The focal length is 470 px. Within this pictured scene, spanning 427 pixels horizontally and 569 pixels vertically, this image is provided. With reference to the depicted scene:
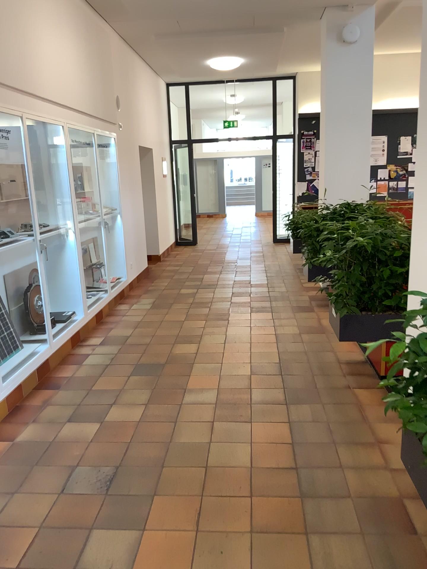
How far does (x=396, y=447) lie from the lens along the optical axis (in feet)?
8.84

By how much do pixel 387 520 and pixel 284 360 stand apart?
1942 mm

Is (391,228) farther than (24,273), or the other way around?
(24,273)

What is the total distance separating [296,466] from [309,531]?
49 cm

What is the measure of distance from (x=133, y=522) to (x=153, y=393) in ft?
4.43

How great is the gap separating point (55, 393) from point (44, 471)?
102cm

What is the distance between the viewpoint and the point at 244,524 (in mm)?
2227

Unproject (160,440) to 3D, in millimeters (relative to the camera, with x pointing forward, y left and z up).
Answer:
(2963, 328, -1012)

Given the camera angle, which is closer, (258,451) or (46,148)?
(258,451)

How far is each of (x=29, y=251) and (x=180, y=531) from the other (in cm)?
313

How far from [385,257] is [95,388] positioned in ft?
7.97

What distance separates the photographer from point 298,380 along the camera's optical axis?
3.71 meters

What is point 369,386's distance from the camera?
11.7 feet

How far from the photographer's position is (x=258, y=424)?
3105 millimetres

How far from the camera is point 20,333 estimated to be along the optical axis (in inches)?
165

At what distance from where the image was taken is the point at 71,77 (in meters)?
4.71

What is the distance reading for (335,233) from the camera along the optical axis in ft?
12.1

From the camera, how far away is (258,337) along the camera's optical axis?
4.65m

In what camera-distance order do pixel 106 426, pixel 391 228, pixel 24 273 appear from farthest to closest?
pixel 24 273 → pixel 391 228 → pixel 106 426

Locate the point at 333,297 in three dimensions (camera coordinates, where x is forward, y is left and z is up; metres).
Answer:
(3.74, -0.96, -0.15)

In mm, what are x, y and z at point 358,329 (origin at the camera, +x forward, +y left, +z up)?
(3639, -1116, -389)

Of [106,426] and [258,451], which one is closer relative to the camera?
[258,451]

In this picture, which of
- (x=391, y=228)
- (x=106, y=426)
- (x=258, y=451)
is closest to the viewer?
(x=258, y=451)
